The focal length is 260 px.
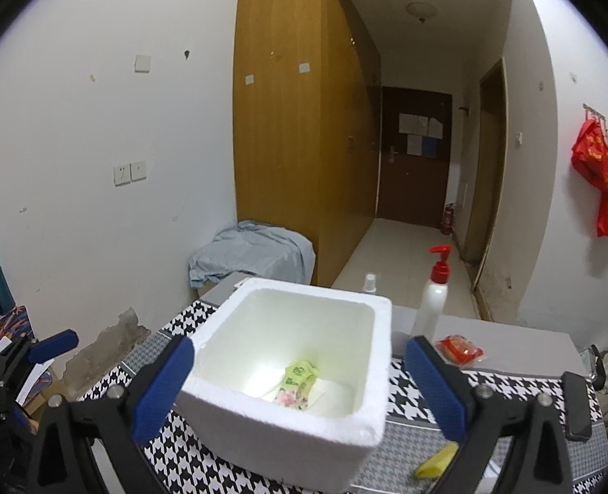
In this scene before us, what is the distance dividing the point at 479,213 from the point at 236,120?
2.477m

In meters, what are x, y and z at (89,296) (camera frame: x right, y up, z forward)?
(-0.906, -0.189, 0.777)

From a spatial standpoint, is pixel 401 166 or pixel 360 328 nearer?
pixel 360 328

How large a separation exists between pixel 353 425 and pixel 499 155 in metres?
2.681

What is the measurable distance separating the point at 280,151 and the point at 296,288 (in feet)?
4.224

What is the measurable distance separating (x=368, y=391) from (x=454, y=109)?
3959mm

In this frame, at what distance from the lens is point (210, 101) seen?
123.8cm

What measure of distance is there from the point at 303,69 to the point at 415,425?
1541 millimetres

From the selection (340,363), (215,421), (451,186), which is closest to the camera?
(215,421)

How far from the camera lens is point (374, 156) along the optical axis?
10.190 ft

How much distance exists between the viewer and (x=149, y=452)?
20.0cm

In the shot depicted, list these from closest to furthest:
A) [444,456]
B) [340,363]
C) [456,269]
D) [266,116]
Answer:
[444,456], [340,363], [266,116], [456,269]

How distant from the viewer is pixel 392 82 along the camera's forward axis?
301.7 centimetres

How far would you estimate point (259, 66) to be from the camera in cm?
125.0

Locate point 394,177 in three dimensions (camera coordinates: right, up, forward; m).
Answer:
(1.350, 1.056, 3.548)

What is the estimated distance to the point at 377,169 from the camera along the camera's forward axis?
3.571 m

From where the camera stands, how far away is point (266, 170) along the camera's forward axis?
1.499 meters

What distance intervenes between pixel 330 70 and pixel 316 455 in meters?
1.670

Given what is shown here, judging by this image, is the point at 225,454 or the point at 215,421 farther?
the point at 225,454

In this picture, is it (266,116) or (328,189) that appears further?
(328,189)

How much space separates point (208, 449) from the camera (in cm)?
22.5

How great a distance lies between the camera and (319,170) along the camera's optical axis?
1374mm

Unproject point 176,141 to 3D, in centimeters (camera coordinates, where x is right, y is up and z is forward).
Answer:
(-64.2, 54.7, 109.8)
